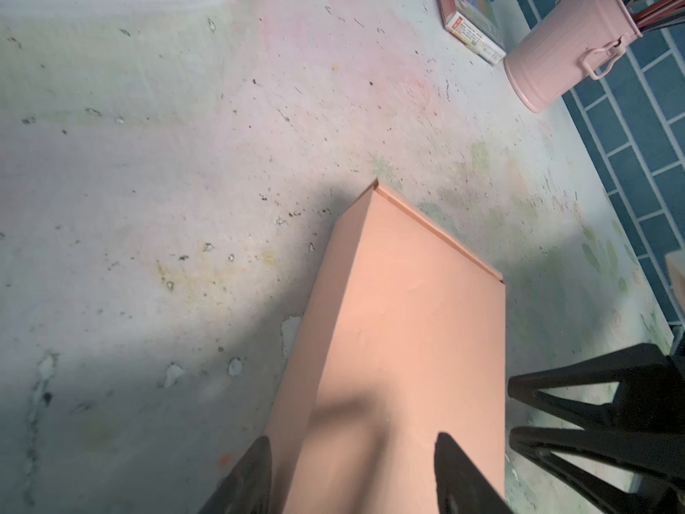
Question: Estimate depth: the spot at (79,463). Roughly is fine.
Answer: approximately 0.09 metres

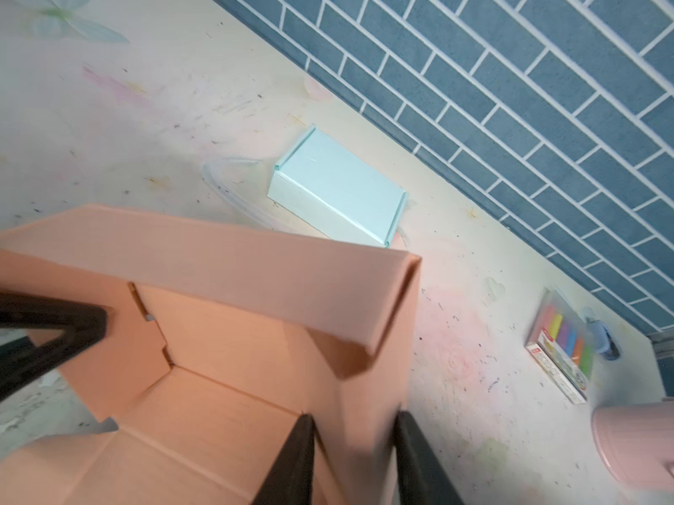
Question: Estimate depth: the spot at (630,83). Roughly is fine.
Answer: approximately 0.37 metres

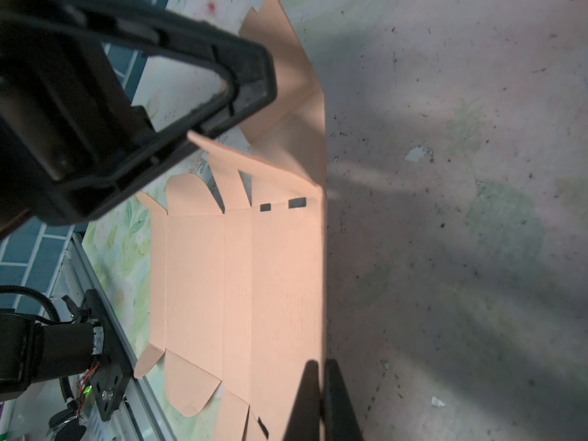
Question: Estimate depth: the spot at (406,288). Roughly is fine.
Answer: approximately 0.15 metres

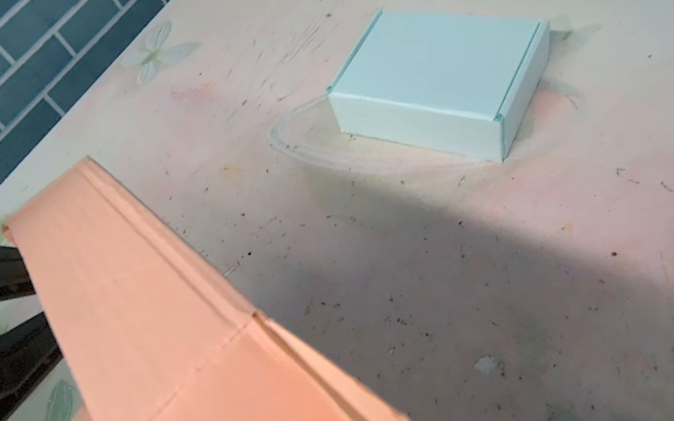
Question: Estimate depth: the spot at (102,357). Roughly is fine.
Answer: approximately 0.12 metres

